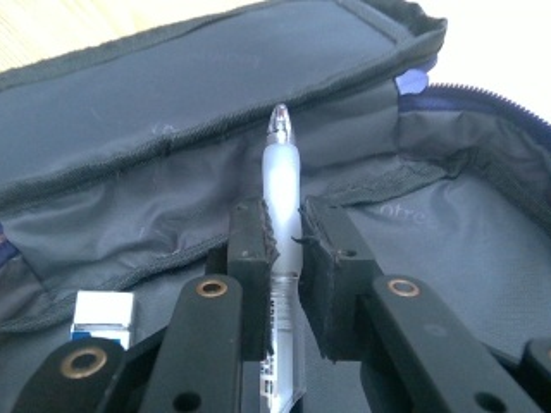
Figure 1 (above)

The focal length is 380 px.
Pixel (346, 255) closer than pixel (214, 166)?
yes

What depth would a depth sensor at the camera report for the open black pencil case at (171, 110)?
6 in

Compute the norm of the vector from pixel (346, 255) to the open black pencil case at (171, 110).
4 in

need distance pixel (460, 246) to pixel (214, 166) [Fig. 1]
4 in

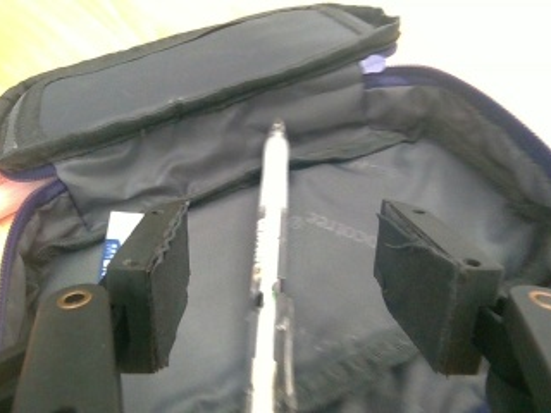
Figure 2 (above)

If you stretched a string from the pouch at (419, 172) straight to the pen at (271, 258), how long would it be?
3 in

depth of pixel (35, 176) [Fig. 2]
6 in

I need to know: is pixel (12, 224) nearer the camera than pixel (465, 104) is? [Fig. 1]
yes

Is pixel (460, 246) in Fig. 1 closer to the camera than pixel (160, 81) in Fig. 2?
yes

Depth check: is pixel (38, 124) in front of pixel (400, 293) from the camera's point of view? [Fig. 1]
no

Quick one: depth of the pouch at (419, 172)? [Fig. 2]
7 in

